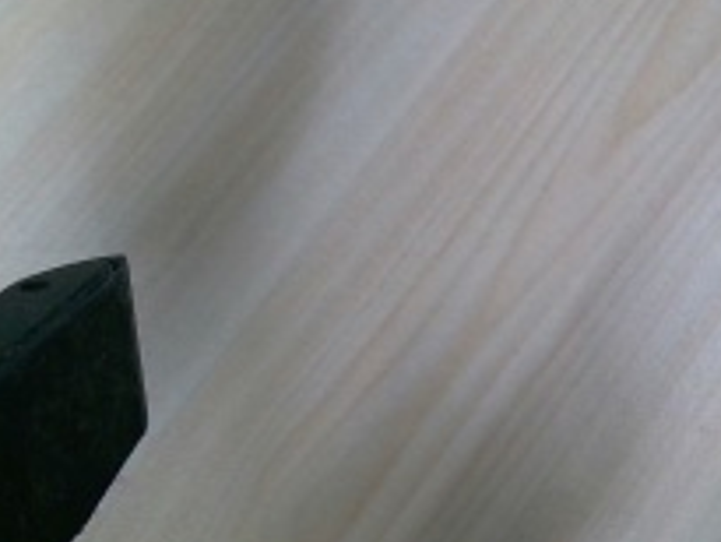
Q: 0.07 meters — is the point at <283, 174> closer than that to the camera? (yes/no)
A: no
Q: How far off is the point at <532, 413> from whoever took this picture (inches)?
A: roughly 5.8 inches
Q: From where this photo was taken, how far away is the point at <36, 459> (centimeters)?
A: roughly 7.6 centimeters
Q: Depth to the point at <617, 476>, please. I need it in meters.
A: roughly 0.145 meters
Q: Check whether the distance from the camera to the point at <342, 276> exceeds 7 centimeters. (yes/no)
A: yes
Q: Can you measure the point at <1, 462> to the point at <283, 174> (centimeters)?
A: roughly 9.8 centimeters
